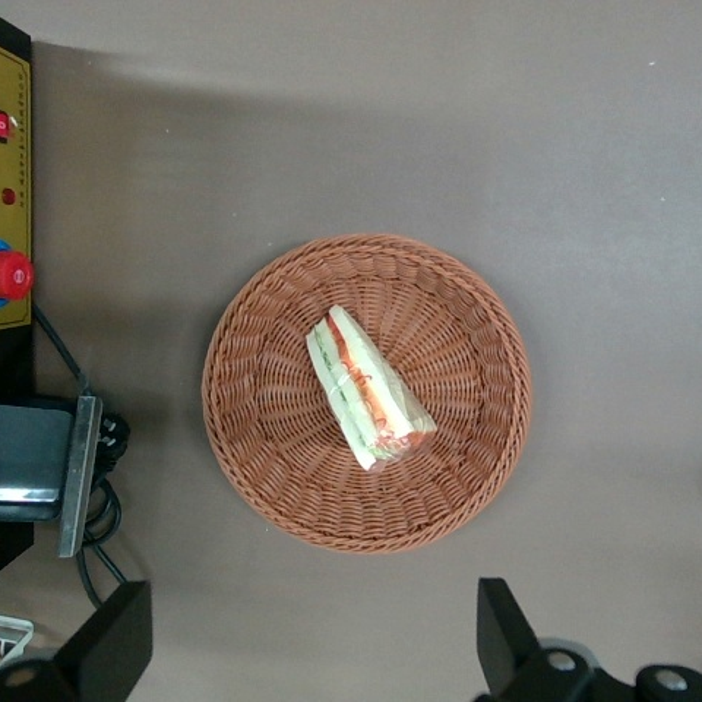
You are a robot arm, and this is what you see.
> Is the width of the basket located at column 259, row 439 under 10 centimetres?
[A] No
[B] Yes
A
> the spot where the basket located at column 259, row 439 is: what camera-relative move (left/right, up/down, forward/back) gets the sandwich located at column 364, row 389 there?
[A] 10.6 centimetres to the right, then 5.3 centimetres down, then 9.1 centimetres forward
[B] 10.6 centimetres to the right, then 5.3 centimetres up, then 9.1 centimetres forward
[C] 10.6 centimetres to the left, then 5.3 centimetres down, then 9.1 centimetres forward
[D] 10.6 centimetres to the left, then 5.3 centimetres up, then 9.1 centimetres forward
C
